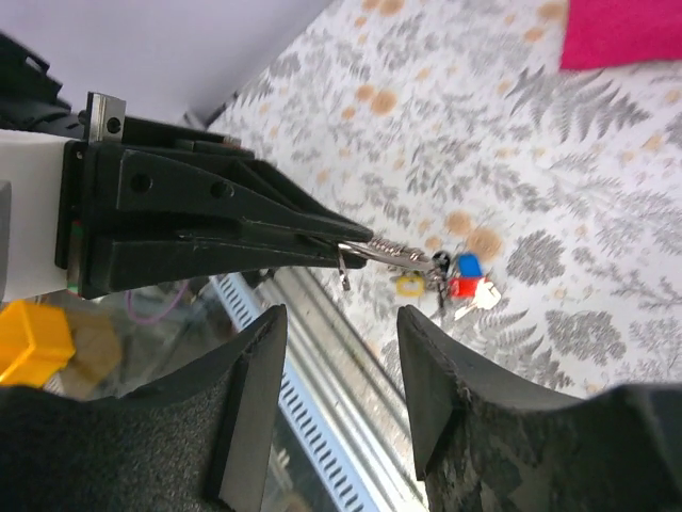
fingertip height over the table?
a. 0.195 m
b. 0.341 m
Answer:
b
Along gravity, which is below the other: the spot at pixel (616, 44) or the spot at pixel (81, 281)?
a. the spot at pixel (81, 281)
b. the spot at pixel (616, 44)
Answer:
b
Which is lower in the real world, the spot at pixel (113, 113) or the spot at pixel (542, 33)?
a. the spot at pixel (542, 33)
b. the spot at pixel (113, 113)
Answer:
a
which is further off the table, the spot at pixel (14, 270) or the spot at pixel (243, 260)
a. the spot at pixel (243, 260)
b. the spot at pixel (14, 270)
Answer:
b
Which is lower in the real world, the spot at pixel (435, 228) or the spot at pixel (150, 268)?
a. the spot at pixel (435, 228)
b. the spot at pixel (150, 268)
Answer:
a
